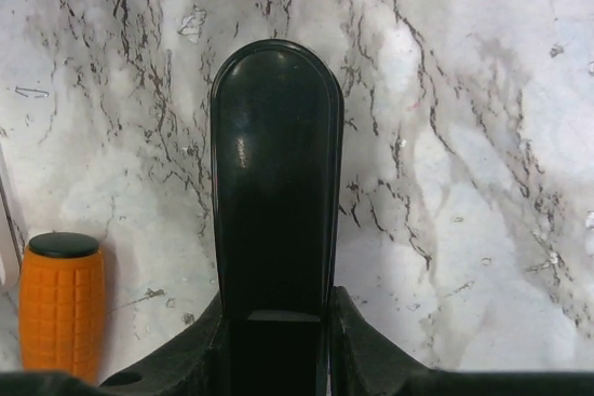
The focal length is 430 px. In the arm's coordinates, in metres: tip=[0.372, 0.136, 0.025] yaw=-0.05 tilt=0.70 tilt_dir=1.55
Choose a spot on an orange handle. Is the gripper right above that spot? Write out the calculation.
Orange handle: pixel (63, 282)
Going straight down, the gripper lands at: (291, 296)
Offset right in the picture ≈ -0.074 m
Offset up in the picture ≈ 0.009 m
Picture right, in the arm's axes = (cos(yaw), sin(yaw)) = (cos(-0.05), sin(-0.05)) = (0.999, -0.050)
Picture up, in the arm's axes = (-sin(yaw), cos(yaw)) = (0.050, 0.999)
Move = offset right × picture right + offset up × picture up = -0.074 × (0.999, -0.050) + 0.009 × (0.050, 0.999) = (-0.073, 0.013) m
Goal = tip + move = (0.372, 0.136) + (-0.073, 0.013) = (0.299, 0.149) m
Length of the move = √((-0.073)² + 0.013²) = 0.074 m
Lined up (within 0.02 m)? 0.074 ≥ 0.02, so no
